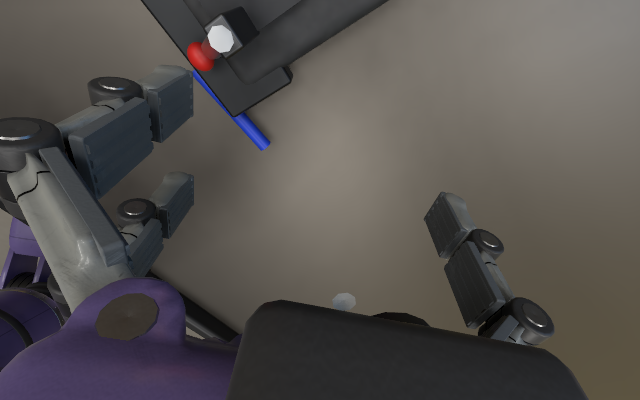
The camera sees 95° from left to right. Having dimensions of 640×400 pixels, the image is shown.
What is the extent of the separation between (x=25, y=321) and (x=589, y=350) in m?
1.235

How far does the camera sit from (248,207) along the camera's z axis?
1.425 ft

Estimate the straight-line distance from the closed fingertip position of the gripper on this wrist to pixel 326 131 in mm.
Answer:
217

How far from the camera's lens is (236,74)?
29.5 cm

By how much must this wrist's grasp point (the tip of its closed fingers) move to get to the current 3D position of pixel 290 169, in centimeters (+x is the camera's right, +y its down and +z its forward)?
(-3.9, -2.9, 23.9)

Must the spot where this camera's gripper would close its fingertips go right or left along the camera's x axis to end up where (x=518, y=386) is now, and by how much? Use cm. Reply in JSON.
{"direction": "right", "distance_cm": 1.7}

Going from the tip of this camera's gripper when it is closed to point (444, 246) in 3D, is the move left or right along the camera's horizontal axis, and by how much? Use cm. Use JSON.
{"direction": "right", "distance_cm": 6.0}

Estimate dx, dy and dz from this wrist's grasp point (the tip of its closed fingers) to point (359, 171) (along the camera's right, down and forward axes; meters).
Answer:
(0.053, -0.026, 0.238)

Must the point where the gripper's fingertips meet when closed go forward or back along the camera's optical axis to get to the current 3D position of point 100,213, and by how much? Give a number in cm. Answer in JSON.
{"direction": "back", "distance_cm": 9.8}

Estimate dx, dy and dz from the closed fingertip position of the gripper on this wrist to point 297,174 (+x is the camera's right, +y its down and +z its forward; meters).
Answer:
(-0.030, -0.023, 0.243)

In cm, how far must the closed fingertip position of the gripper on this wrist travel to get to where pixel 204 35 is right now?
21.6

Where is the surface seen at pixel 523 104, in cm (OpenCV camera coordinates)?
(23.0, -10.8, 33.2)

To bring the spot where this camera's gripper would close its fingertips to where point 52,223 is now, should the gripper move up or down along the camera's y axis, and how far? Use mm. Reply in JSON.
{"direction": "down", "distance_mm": 16}

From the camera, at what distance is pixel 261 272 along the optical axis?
525 millimetres

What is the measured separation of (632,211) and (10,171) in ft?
2.063

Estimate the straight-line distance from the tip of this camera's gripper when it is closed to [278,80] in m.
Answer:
0.186

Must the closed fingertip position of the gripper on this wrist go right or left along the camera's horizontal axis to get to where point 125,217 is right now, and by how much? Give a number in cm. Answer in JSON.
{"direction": "left", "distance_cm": 8.1}

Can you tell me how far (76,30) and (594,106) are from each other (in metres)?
0.562

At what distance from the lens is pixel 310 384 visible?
0.020m

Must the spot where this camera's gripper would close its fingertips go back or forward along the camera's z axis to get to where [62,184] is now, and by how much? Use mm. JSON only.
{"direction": "back", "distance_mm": 94}
